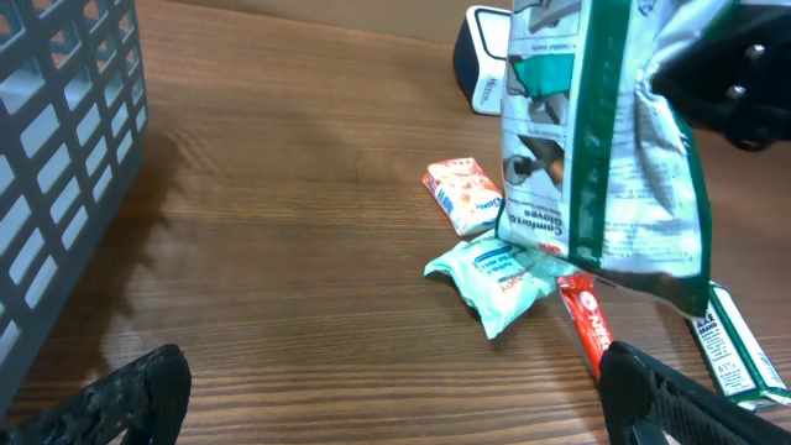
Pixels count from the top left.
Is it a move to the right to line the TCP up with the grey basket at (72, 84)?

Nope

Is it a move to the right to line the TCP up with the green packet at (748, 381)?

Yep

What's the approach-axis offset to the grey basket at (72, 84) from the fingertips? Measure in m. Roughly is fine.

0.15 meters

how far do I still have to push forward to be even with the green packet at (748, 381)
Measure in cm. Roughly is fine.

14 centimeters

